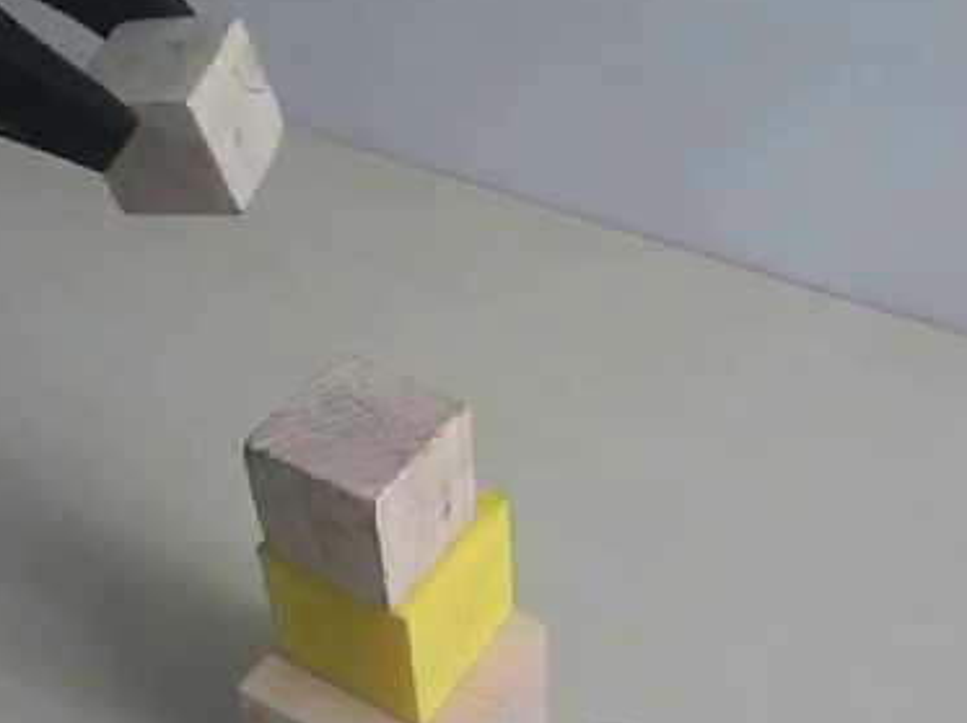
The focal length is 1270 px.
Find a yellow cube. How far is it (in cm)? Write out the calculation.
Position in the image: (400, 656)
Opposite edges: (283, 649), (512, 592)
Span in pixels = √((512 − 283)² + (649 − 592)²) = 236 px
True span ≈ 8.2 cm
Depth = focal length × true span / span in pixels = 1270 × 8.2 / 236 = 44.1 cm
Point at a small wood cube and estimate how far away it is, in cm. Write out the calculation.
Position in the image: (361, 467)
Opposite edges: (266, 423), (462, 528)
Span in pixels = √((462 − 266)² + (528 − 423)²) = 222 px
True span ≈ 7.0 cm
Depth = focal length × true span / span in pixels = 1270 × 7.0 / 222 = 40.0 cm
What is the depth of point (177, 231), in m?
0.812
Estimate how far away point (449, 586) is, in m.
0.413
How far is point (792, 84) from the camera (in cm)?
67.6
